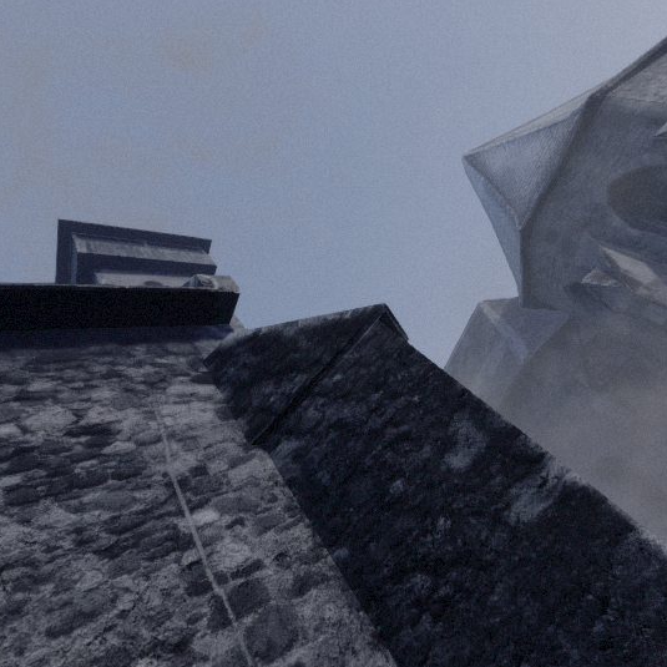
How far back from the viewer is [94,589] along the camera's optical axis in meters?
2.21

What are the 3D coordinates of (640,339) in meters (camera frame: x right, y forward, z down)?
(6.95, 9.52, 0.14)

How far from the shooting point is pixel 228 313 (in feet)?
17.0

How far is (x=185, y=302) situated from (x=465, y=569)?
3.85 m

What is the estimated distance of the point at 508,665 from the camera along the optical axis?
2.22 metres

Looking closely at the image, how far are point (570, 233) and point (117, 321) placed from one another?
30.1 ft

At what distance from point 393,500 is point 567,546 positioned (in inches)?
40.3

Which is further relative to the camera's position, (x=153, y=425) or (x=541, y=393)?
(x=541, y=393)

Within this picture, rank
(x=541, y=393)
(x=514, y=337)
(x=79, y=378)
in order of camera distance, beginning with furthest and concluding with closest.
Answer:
(x=514, y=337)
(x=541, y=393)
(x=79, y=378)

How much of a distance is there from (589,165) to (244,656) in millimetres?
10401

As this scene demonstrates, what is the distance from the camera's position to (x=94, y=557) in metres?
2.34

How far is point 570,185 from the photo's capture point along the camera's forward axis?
357 inches

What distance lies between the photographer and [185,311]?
15.7ft

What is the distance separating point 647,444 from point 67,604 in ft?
43.5

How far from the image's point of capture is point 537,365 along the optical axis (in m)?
14.1

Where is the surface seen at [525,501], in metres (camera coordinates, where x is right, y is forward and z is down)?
(1.15, 2.49, 1.01)

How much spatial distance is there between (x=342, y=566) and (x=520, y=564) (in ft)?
3.77

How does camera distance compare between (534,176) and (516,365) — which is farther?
(516,365)

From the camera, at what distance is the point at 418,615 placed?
2.48m

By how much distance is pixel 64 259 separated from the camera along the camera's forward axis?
11.1 meters

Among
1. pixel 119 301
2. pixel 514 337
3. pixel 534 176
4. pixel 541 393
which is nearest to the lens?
pixel 119 301

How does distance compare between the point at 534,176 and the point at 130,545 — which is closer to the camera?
the point at 130,545

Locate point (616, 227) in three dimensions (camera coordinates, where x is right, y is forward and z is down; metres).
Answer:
(5.74, 8.45, -2.17)
